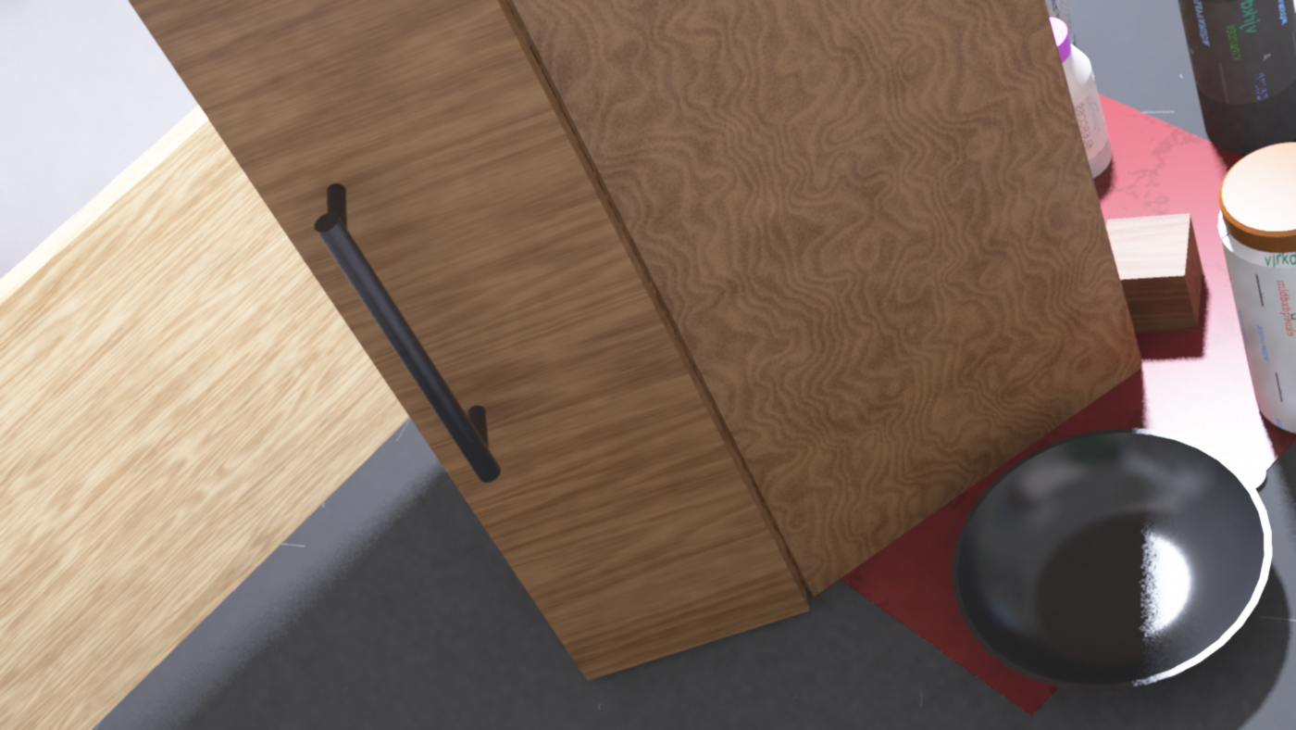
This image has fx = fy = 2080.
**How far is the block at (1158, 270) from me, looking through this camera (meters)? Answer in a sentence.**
Its depth is about 1.100 m.

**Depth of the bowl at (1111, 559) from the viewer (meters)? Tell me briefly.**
Roughly 1.043 m.

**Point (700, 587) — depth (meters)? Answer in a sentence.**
It's about 1.063 m away.

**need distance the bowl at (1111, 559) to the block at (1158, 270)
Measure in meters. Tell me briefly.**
Roughly 0.162 m in a straight line.

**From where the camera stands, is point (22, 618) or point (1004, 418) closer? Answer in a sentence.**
The nearer one is point (1004, 418).

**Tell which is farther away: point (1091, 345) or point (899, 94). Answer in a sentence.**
The more distant is point (1091, 345).

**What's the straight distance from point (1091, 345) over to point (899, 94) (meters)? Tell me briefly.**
0.229 m

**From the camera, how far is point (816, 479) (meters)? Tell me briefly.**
Approximately 1.045 m.

